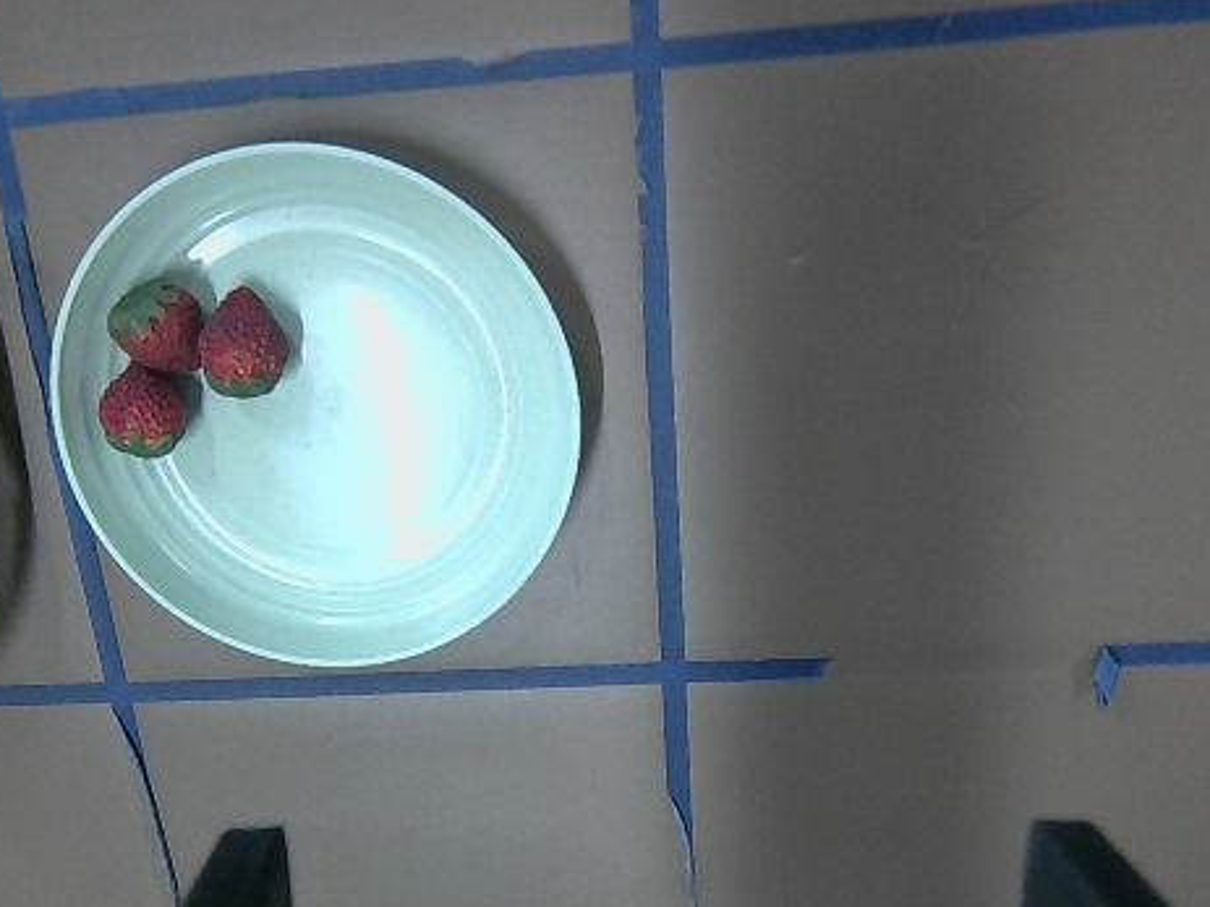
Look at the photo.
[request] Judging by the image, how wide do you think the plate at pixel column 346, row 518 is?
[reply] 7.8 inches.
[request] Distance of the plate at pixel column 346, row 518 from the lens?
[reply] 19.0 inches.
